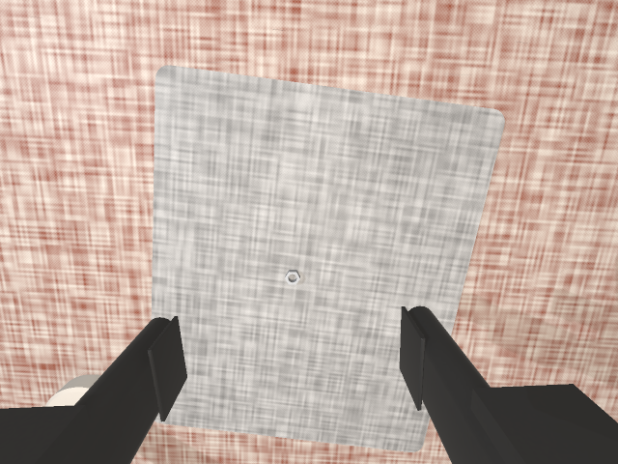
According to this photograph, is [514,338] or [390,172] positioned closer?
[390,172]

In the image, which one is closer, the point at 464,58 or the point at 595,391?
the point at 464,58

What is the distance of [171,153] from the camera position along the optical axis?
287mm

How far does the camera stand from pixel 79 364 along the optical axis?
341mm

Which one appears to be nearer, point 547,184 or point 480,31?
point 480,31

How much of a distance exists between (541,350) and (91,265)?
465mm

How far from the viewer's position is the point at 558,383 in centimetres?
33.9

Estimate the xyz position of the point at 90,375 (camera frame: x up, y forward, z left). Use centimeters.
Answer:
(-15.3, 34.1, 23.4)

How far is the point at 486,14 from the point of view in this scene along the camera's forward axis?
0.859 feet

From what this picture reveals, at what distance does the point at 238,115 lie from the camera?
0.915 ft

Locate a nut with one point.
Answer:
(291, 280)

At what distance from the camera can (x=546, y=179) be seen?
291 millimetres

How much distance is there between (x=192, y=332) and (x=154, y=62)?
254mm

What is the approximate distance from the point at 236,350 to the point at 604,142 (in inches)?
15.64

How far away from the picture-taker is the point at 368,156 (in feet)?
0.937

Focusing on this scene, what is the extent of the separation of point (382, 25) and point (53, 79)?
286 millimetres

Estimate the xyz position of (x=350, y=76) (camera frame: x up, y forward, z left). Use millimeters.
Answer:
(133, 274, -35)

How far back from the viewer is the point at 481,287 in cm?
31.6
